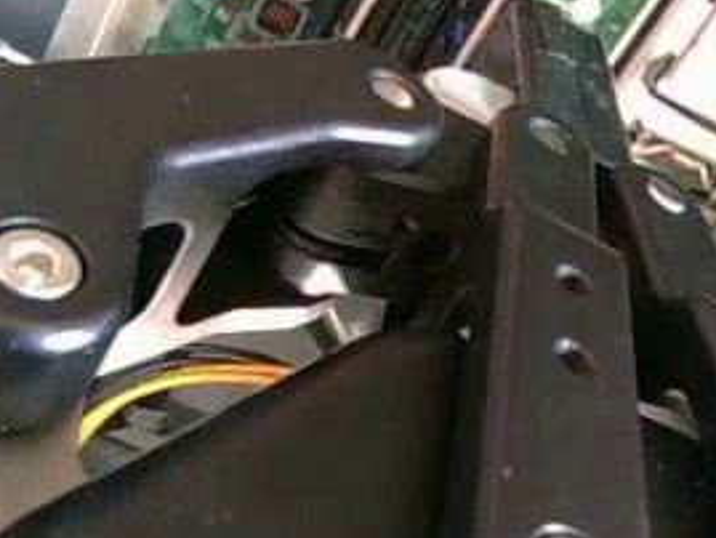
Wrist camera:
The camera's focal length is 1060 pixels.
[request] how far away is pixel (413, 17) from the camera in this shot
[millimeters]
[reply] Its depth is about 224mm.
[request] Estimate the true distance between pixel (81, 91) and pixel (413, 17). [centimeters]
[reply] Approximately 14.1cm.
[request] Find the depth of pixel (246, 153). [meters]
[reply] Roughly 0.099m from the viewpoint.
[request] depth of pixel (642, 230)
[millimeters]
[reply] 118mm from the camera.
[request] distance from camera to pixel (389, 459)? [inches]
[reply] Around 3.1in.
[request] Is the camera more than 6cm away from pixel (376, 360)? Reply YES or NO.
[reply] YES.
